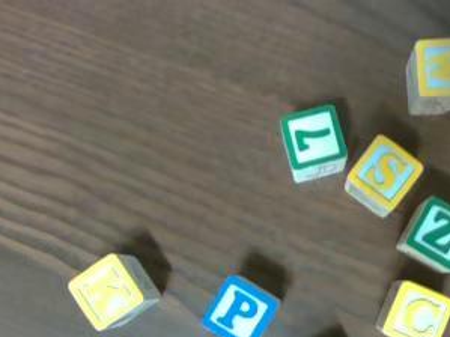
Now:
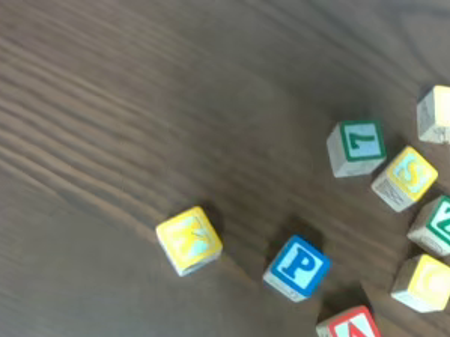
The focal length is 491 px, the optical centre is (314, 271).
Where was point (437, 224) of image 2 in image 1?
[423, 238]
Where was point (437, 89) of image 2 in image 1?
[420, 46]
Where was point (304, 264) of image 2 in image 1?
[244, 310]
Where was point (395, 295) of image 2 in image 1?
[379, 328]
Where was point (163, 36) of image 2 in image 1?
[76, 39]
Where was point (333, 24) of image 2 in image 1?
out of view
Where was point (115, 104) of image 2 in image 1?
[32, 133]
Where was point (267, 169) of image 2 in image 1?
[210, 184]
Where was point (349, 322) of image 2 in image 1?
out of view
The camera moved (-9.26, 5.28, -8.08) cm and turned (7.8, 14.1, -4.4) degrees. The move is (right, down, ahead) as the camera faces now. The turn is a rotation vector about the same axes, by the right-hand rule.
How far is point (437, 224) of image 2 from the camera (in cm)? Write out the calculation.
Same point in image 1: (423, 238)
Lens distortion: small
Without the rotation = (423, 238) rotated by (-7.8, -14.1, 4.4) degrees = (300, 309)
Shift in x = 300 - 437 = -137 px
Pixels from centre = 300 - 314 = -14 px
Depth = (focal length * move right - pixels from centre * move ahead) / shift = (491 * (-9.26) - (-14) * (-8.08)) / (-137) = (-4546.66 - 113.12) / (-137) = -4659.78 / (-137) = 34.0 cm
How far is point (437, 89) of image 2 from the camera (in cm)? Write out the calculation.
Same point in image 1: (420, 46)
Lens distortion: small
Without the rotation = (420, 46) rotated by (-7.8, -14.1, 4.4) degrees = (309, 131)
Shift in x = 309 - 437 = -128 px
Pixels from centre = 309 - 314 = -5 px
Depth = (focal length * move right - pixels from centre * move ahead) / shift = (491 * (-9.26) - (-5) * (-8.08)) / (-128) = (-4546.66 - 40.4) / (-128) = -4587.06 / (-128) = 35.8 cm
